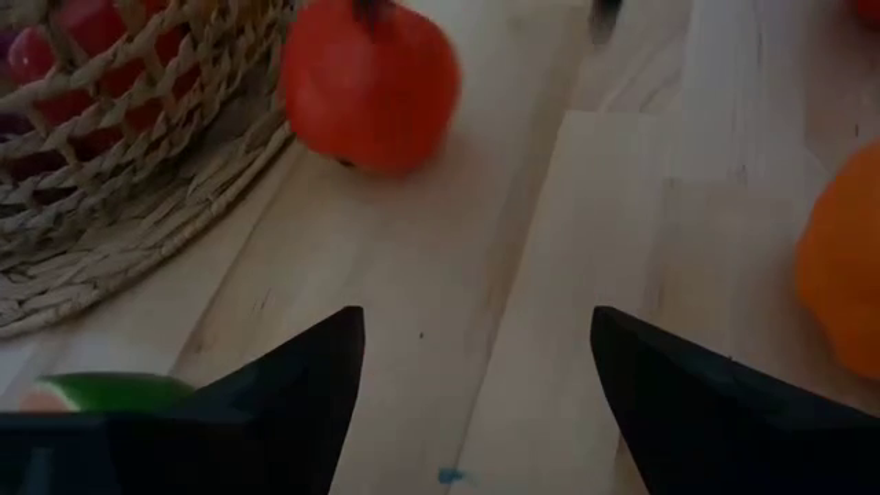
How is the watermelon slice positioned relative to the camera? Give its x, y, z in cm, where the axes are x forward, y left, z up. (15.7, 12.1, -5.0)
